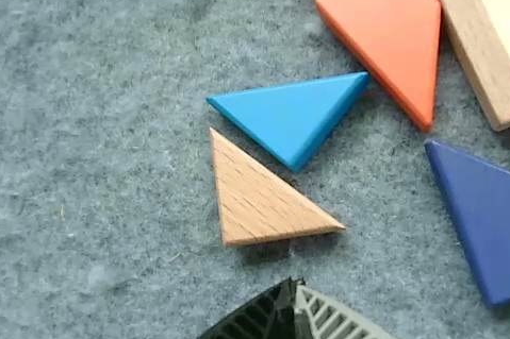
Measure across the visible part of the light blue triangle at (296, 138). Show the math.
Real span ≈ 2.4 cm
Opposite edges: (287, 84), (301, 168)
Span in pixels = √((301 - 287)² + (168 - 84)²) = 85 px
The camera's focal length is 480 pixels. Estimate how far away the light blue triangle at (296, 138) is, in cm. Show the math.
Depth = focal length × real span / span in pixels = 480 × 2.4 / 85 = 13.6 cm
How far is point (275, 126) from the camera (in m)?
0.135
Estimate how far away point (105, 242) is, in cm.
15.0
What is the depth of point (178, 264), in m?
0.145
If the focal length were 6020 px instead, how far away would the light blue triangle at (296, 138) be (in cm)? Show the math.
Depth = focal length × real span / span in pixels = 6020 × 2.4 / 85 = 170.0 cm
